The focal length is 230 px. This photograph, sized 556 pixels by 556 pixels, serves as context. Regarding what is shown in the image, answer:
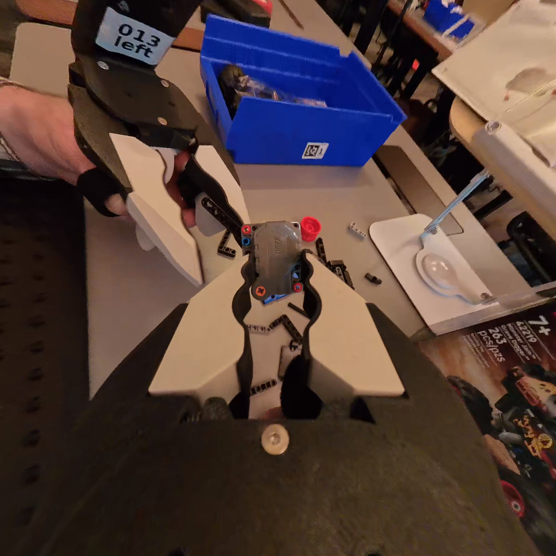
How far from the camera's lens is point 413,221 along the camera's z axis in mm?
426

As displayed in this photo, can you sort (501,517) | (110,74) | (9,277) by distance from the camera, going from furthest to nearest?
(9,277), (110,74), (501,517)

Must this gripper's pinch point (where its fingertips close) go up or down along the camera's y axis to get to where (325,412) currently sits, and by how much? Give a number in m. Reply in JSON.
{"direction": "down", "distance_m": 0.048}

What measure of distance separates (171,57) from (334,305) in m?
0.62

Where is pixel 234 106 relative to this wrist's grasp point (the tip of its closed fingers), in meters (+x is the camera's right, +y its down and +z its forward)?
(-0.068, -0.252, 0.211)

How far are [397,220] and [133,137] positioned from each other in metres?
0.41

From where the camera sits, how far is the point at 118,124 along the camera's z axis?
0.14m

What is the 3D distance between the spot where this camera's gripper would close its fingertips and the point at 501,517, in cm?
13.1

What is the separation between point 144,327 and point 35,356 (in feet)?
0.25

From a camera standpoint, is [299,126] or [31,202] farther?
[299,126]

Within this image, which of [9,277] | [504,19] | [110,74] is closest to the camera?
[110,74]

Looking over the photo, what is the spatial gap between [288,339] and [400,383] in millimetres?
206

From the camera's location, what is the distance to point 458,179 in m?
1.77

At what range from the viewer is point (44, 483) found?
0.15 meters

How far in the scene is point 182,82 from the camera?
433mm

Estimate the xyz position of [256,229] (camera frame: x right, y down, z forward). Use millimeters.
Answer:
(-14, -31, 150)

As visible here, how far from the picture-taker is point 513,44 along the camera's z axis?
25.6 centimetres

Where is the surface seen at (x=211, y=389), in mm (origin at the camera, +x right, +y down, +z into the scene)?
(-18, 31, 64)

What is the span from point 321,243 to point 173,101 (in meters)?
0.23

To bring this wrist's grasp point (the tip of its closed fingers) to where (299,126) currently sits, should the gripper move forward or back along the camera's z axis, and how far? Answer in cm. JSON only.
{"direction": "forward", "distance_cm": 18.7}

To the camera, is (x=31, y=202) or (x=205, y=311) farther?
(x=31, y=202)

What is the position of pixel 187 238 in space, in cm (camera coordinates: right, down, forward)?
(-5.5, -2.4, 14.3)

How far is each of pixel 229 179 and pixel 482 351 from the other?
0.26 metres

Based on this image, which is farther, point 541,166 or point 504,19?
point 504,19

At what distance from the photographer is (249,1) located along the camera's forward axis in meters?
0.49

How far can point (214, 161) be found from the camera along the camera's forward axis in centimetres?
18.4

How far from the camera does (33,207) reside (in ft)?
0.77
